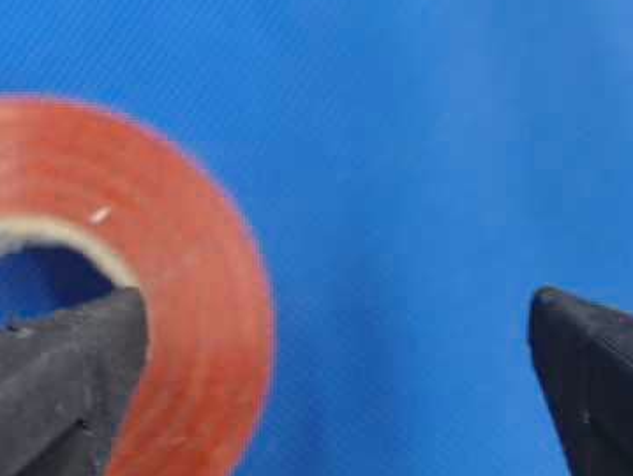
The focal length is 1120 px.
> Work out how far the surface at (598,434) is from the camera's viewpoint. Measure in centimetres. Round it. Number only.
14
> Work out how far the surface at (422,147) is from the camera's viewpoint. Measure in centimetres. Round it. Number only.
20
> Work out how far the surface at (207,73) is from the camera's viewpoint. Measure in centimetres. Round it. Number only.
20
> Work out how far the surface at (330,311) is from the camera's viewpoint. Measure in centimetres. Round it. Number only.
20
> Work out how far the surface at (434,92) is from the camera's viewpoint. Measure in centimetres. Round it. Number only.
20
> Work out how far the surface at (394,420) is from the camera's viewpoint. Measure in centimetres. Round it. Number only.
19
